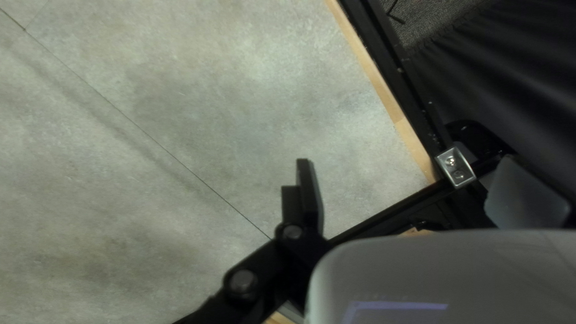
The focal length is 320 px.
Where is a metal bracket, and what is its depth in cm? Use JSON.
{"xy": [451, 159], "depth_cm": 28.2}
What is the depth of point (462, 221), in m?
0.271
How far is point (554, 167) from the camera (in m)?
0.530
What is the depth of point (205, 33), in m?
0.217
